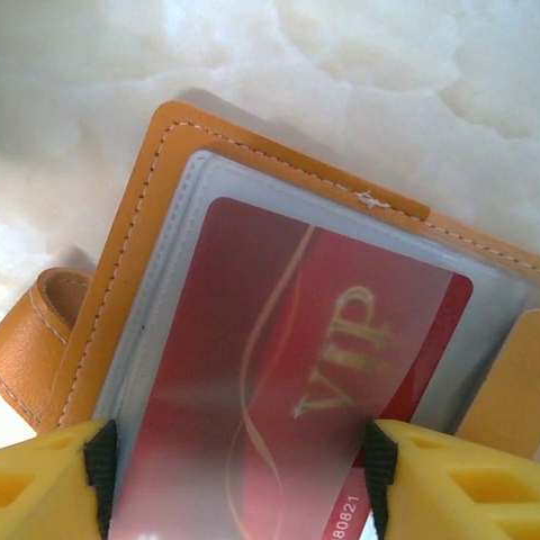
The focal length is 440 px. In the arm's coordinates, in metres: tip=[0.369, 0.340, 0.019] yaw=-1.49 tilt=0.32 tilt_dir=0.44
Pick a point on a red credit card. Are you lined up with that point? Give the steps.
Red credit card: pixel (273, 371)
Going straight down, the gripper lands at: (242, 442)
Error right in the picture ≈ 0.008 m
Error up in the picture ≈ 0.018 m
Picture right, in the arm's axes = (cos(yaw), sin(yaw)) = (cos(-1.49), sin(-1.49)) = (0.081, -0.997)
Picture up, in the arm's axes = (-sin(yaw), cos(yaw)) = (0.997, 0.081)
Move = error right · picture right + error up · picture up = 0.008 · (0.081, -0.997) + 0.018 · (0.997, 0.081) = (0.019, -0.007) m
Target = tip + move = (0.369, 0.340) + (0.019, -0.007) = (0.388, 0.333) m
Length of the move = √(0.019² + (-0.007)²) = 0.02025 m
Lined up (within 0.02 m)? 0.02025 ≥ 0.02, so no
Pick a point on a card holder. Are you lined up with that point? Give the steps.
Card holder: pixel (133, 248)
Going straight down, the gripper lands at: (242, 442)
Error right in the picture ≈ -0.020 m
Error up in the picture ≈ 0.042 m
Picture right, in the arm's axes = (cos(yaw), sin(yaw)) = (cos(-1.49), sin(-1.49)) = (0.081, -0.997)
Picture up, in the arm's axes = (-sin(yaw), cos(yaw)) = (0.997, 0.081)
Move = error right · picture right + error up · picture up = -0.020 · (0.081, -0.997) + 0.042 · (0.997, 0.081) = (0.040, 0.023) m
Target = tip + move = (0.369, 0.340) + (0.040, 0.023) = (0.409, 0.363) m
Length of the move = √(0.040² + 0.023²) = 0.046 m
Lined up (within 0.02 m)? 0.046 ≥ 0.02, so no
